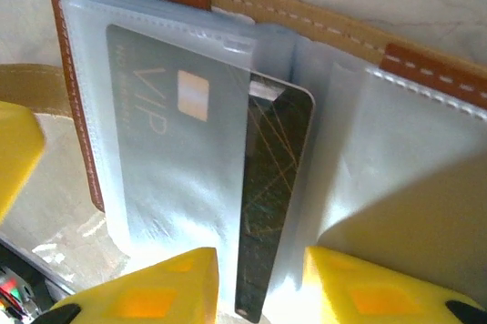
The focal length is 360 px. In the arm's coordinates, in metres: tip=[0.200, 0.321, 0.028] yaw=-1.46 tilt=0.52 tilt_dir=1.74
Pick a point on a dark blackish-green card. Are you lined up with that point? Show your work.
Dark blackish-green card: at (275, 200)
Going straight down, the gripper lands at: (266, 256)
Error right in the picture ≈ 0.002 m
Error up in the picture ≈ 0.020 m
Picture right, in the arm's axes = (cos(yaw), sin(yaw)) = (cos(-1.46), sin(-1.46)) = (0.111, -0.994)
Picture up, in the arm's axes = (-sin(yaw), cos(yaw)) = (0.994, 0.111)
Move = error right · picture right + error up · picture up = 0.002 · (0.111, -0.994) + 0.020 · (0.994, 0.111) = (0.020, 0.000) m
Goal = tip + move = (0.200, 0.321) + (0.020, 0.000) = (0.220, 0.321) m
Length of the move = √(0.020² + 0.000²) = 0.02000 m
Lined up (within 0.02 m)? 0.02000 ≥ 0.02, so no
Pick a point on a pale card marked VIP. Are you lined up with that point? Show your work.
Pale card marked VIP: at (160, 134)
Going straight down, the gripper lands at: (266, 256)
Error right in the picture ≈ -0.032 m
Error up in the picture ≈ 0.029 m
Picture right, in the arm's axes = (cos(yaw), sin(yaw)) = (cos(-1.46), sin(-1.46)) = (0.111, -0.994)
Picture up, in the arm's axes = (-sin(yaw), cos(yaw)) = (0.994, 0.111)
Move = error right · picture right + error up · picture up = -0.032 · (0.111, -0.994) + 0.029 · (0.994, 0.111) = (0.025, 0.035) m
Goal = tip + move = (0.200, 0.321) + (0.025, 0.035) = (0.225, 0.356) m
Length of the move = √(0.025² + 0.035²) = 0.043 m
Lined up (within 0.02 m)? 0.043 ≥ 0.02, so no
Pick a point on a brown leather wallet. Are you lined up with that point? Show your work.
Brown leather wallet: at (62, 31)
Going straight down, the gripper lands at: (266, 256)
Error right in the picture ≈ -0.075 m
Error up in the picture ≈ 0.052 m
Picture right, in the arm's axes = (cos(yaw), sin(yaw)) = (cos(-1.46), sin(-1.46)) = (0.111, -0.994)
Picture up, in the arm's axes = (-sin(yaw), cos(yaw)) = (0.994, 0.111)
Move = error right · picture right + error up · picture up = -0.075 · (0.111, -0.994) + 0.052 · (0.994, 0.111) = (0.043, 0.080) m
Goal = tip + move = (0.200, 0.321) + (0.043, 0.080) = (0.243, 0.401) m
Length of the move = √(0.043² + 0.080²) = 0.091 m
Lined up (within 0.02 m)? 0.091 ≥ 0.02, so no
